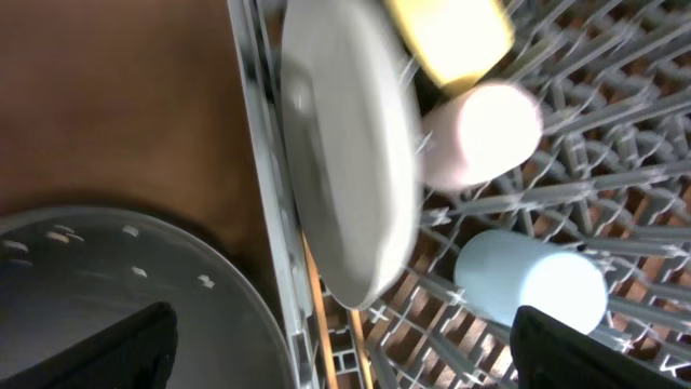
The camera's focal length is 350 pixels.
Q: For this image, determine the depth of the yellow bowl @ 448,34. Report lengths in cm.
A: 22.3
Q: Estimate the camera's range to the spot at 346,189. Report lengths in cm.
A: 17.6
Q: in the picture how much farther away the spot at 122,284 is than the plate @ 346,162
Report lengths in cm.
A: 13.5
Q: From the camera, how far is the spot at 135,145, in cm?
A: 32.2
Q: Camera distance of the spot at 287,287, in cm?
A: 21.9
